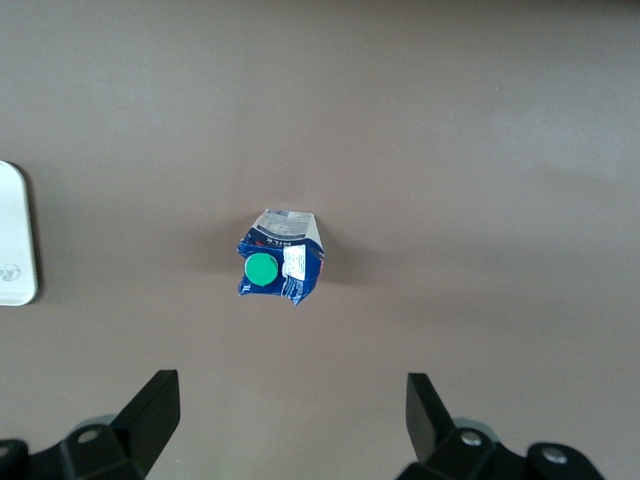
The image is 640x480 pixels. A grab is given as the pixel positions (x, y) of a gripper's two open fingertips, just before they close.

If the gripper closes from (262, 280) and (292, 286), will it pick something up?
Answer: No

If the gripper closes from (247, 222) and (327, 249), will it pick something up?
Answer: No

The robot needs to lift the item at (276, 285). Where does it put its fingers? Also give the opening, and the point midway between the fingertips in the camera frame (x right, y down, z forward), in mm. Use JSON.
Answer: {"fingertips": [[240, 266], [323, 279]], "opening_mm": 90, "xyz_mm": [-44, 34, 418]}

